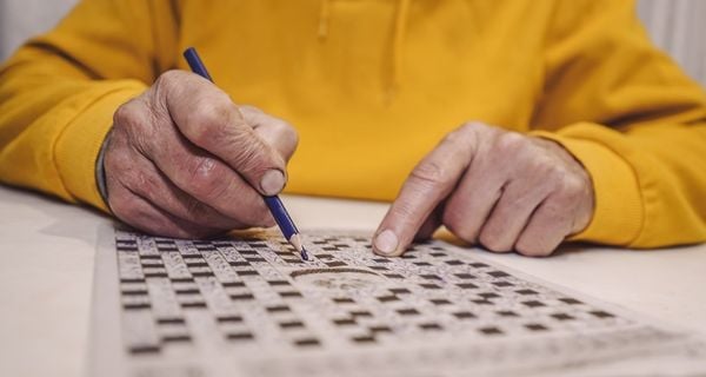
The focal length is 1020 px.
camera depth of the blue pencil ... 22.9 inches.
